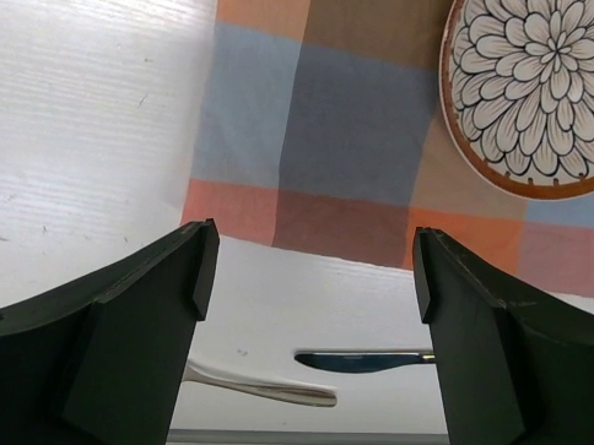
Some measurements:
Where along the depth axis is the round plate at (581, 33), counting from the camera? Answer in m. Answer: The camera is 0.339 m from the round plate at (581, 33).
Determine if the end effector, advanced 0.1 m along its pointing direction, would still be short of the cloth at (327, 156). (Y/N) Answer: Y
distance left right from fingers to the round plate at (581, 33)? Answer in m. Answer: Approximately 0.181 m to the right.
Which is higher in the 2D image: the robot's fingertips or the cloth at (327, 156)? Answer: In the 2D image, the cloth at (327, 156) appears higher than the robot's fingertips.
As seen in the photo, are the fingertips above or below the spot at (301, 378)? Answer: In the photo, the fingertips are above the spot at (301, 378).
